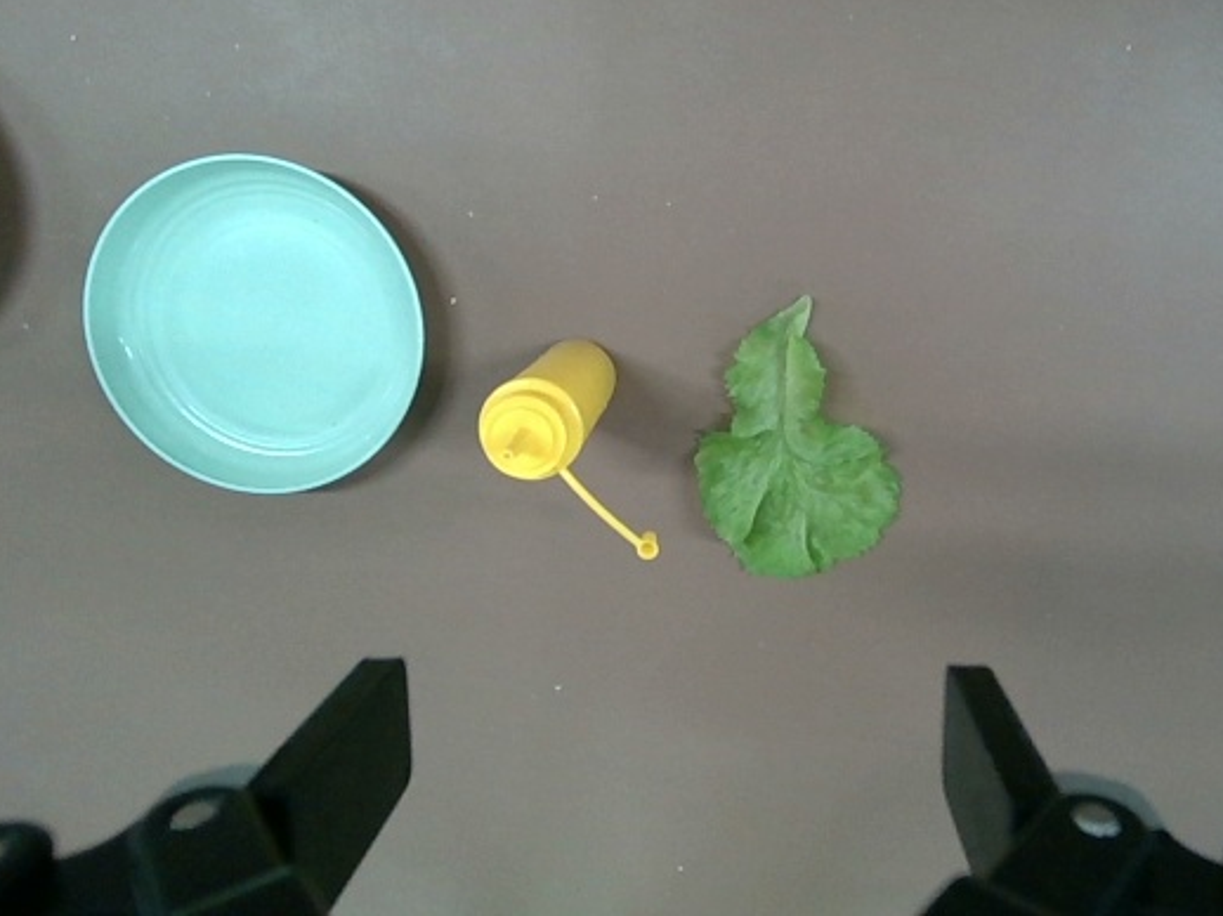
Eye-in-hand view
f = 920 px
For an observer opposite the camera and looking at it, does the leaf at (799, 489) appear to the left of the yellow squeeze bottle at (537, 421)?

yes

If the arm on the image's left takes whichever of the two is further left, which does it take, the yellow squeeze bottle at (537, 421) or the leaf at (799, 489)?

the yellow squeeze bottle

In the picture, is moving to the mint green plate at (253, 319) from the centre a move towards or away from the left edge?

towards

